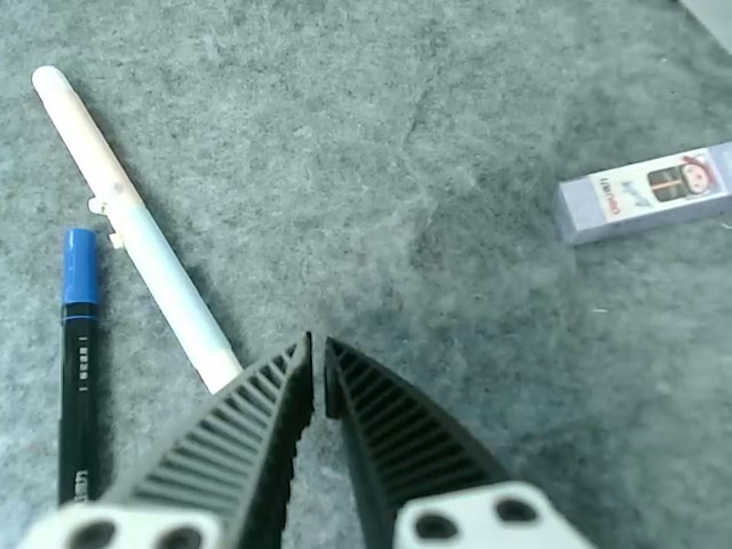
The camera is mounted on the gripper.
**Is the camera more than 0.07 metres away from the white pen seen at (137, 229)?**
yes

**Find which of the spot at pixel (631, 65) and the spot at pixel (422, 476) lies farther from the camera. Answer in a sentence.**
The spot at pixel (631, 65) is the more distant one.

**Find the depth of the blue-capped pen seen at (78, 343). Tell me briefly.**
Estimated at 0.168 metres.

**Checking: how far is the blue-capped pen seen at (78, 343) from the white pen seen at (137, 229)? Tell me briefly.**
0.042 metres or so.

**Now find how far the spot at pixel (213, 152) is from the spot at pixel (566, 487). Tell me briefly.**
~0.162 metres

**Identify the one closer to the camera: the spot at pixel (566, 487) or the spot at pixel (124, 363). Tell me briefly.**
Going with the spot at pixel (566, 487).

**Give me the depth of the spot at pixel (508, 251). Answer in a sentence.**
That's 0.168 metres.

